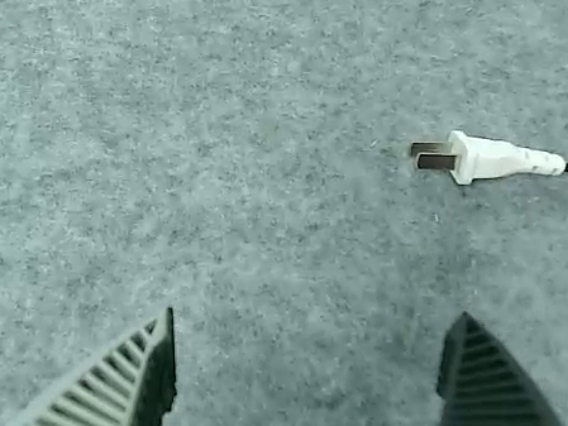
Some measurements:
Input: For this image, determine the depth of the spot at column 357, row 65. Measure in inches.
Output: 8.2 in.
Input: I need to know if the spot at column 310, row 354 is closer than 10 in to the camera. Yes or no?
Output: Yes.
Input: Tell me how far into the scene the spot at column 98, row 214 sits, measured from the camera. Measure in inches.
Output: 6.8 in.
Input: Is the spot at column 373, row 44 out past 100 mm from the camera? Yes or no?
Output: Yes.
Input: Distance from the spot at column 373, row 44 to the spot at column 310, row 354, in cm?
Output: 11.3 cm.
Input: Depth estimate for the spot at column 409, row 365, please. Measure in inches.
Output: 6.7 in.
